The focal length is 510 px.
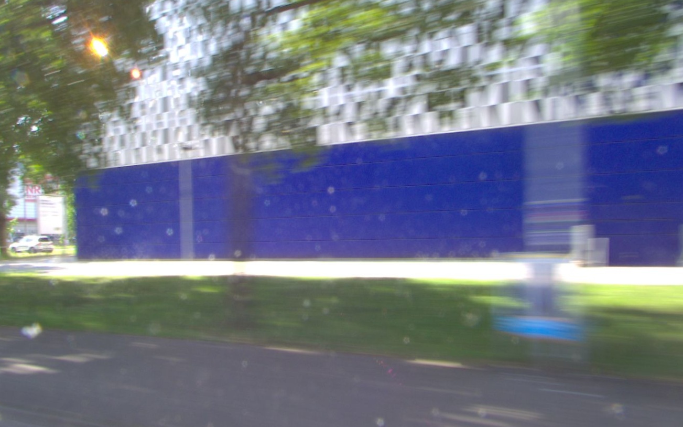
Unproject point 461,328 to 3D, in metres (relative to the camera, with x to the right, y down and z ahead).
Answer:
(1.75, 1.64, 7.75)

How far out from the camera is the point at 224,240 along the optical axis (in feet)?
79.3

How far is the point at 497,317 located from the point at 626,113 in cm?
351

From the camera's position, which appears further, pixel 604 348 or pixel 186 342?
pixel 186 342

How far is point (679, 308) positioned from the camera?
9484 mm

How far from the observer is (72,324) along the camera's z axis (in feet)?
28.1

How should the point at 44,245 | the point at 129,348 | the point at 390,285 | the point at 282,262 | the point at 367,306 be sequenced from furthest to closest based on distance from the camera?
the point at 44,245
the point at 282,262
the point at 390,285
the point at 367,306
the point at 129,348

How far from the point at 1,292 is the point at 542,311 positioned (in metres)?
12.6

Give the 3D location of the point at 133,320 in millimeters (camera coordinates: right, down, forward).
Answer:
(-3803, 1857, 8959)

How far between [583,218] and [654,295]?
30.1 ft

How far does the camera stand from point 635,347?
6628 millimetres

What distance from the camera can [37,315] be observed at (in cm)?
926

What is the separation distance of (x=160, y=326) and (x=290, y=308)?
8.28 ft

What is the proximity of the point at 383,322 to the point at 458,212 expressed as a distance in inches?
514

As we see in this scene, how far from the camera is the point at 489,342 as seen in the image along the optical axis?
6.94m

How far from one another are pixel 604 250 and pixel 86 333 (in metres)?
17.3

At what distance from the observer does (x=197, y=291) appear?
1212 cm

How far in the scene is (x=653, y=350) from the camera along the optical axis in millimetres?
6293

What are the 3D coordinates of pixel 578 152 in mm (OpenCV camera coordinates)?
(8330, -2032, 19393)

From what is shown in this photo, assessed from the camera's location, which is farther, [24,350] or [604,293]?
[604,293]

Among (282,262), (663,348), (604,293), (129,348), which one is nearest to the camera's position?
(663,348)

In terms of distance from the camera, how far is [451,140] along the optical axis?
20886mm

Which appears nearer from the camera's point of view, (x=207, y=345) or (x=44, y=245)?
(x=207, y=345)
